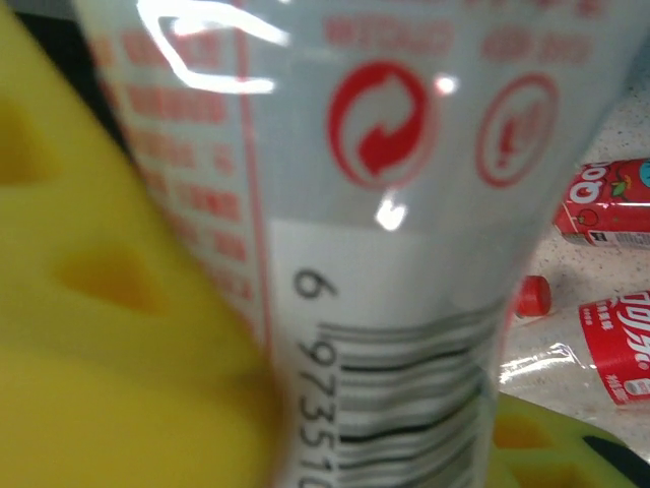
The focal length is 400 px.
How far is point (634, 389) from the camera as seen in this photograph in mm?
215

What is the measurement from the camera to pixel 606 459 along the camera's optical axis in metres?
0.057

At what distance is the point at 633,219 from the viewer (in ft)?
0.798

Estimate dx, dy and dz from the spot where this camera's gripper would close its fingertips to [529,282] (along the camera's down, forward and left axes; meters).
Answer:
(-0.010, 0.192, -0.145)

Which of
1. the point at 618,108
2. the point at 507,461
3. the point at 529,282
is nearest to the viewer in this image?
the point at 507,461

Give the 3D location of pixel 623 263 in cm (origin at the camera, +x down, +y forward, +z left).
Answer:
(1.1, 28.7, -21.6)

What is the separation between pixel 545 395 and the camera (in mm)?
283

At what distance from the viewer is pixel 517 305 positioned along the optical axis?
0.931 feet

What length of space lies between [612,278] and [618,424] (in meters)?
0.101

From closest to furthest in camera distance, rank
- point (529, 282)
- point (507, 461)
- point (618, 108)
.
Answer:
point (507, 461)
point (529, 282)
point (618, 108)

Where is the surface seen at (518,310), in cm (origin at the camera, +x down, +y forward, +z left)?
(4.5, 28.5, -13.8)

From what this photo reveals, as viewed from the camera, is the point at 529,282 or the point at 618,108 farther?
the point at 618,108

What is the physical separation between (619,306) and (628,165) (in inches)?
3.73

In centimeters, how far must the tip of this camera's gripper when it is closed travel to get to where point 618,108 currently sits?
38.6

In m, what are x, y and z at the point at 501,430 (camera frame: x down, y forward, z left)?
(0.033, 0.072, -0.032)

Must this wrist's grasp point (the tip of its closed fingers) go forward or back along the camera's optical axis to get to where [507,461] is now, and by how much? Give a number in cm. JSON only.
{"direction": "back", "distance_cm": 3.4}

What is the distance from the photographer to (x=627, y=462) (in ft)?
0.189

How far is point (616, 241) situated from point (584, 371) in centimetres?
9.3

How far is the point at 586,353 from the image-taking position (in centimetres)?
22.8

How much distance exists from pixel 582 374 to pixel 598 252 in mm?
94

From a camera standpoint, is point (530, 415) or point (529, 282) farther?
point (529, 282)

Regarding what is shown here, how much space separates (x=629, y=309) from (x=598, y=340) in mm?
23

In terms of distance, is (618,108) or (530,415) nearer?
(530,415)

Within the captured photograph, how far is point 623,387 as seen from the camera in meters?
0.217

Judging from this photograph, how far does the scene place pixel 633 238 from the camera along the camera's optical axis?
0.824 feet

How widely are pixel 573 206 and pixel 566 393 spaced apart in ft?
0.428
